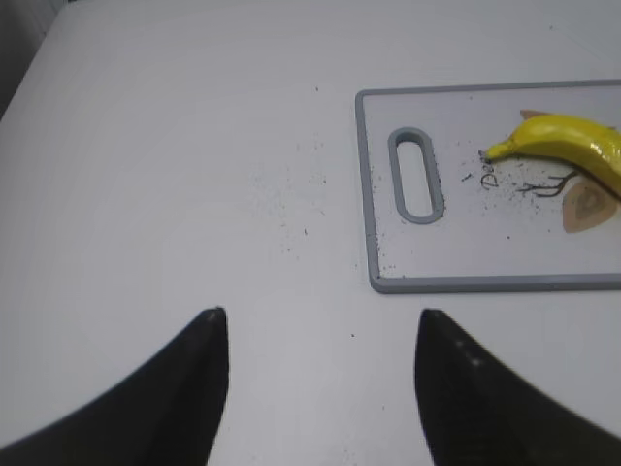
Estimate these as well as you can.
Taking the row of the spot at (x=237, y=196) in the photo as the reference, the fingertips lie below it.
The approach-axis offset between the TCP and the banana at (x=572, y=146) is 0.304 m.
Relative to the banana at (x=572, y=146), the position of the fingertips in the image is lower.
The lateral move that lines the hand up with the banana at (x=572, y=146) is 0.216 m right.
